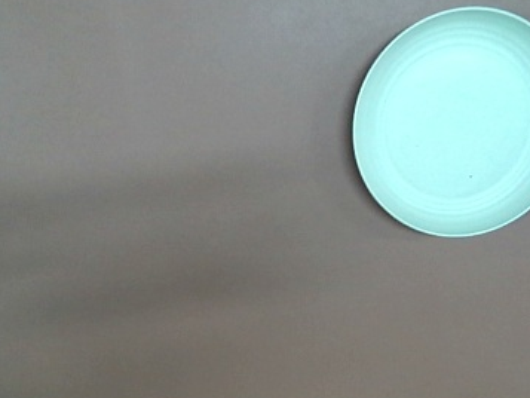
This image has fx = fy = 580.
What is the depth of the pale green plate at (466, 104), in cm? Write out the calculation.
Actual size ≈ 22.5 cm
Edge pixels: (465, 8), (465, 235)
Size in pixels = 235 − 8 = 227 px
Distance = focal length × actual size ÷ size in pixels = 580 × 22.5 ÷ 227 = 57.5 cm
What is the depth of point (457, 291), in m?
0.645
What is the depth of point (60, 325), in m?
0.653
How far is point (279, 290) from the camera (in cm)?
64.3
